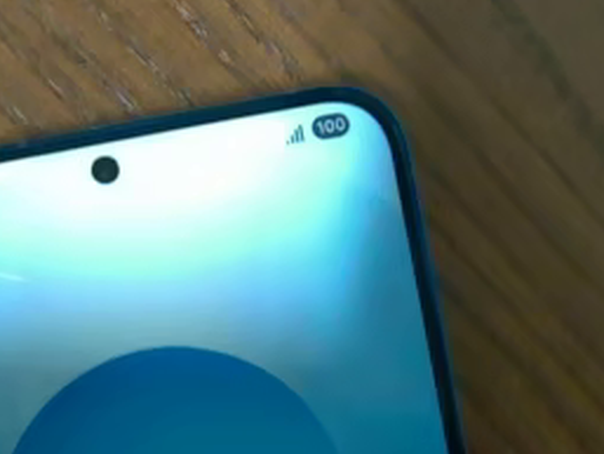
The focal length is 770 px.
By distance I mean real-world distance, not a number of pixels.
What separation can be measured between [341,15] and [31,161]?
0.05 metres

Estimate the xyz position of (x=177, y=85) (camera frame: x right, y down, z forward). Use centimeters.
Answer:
(-1.7, -1.8, 10.1)

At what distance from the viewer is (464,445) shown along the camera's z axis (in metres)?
0.10

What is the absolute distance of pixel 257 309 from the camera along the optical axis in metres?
0.09

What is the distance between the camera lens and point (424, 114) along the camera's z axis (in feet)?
0.35

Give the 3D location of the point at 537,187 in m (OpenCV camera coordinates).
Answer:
(0.032, -0.005, 0.111)

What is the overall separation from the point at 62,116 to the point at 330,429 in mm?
52

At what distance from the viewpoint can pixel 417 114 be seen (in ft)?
0.35

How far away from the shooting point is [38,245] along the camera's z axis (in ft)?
0.29

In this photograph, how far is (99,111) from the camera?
0.322ft

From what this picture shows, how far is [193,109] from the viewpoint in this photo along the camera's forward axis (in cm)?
9.6

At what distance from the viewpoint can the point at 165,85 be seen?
0.10 meters

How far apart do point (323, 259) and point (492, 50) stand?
0.04 meters

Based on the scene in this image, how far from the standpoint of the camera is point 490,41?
4.38 inches

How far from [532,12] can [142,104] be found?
5.6 centimetres

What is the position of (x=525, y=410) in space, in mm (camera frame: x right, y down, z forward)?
(30, 26, 109)

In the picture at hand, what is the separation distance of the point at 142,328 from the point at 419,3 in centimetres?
5.8

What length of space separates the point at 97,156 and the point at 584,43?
70 mm
